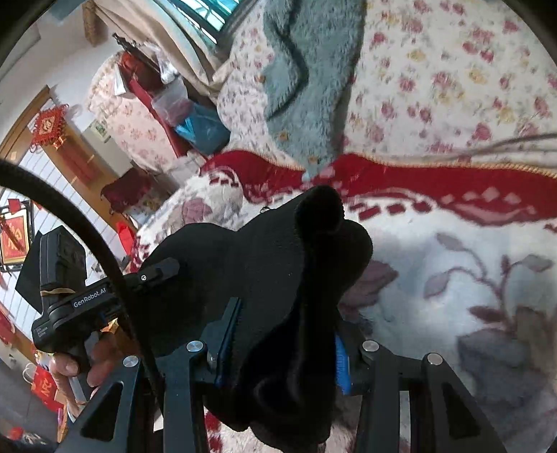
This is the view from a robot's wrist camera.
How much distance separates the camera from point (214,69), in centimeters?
79.5 cm
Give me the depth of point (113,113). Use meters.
1.149 m
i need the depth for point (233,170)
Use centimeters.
60.7 cm
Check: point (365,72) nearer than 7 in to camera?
no
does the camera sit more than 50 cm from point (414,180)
no
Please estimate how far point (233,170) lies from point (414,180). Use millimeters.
476 mm
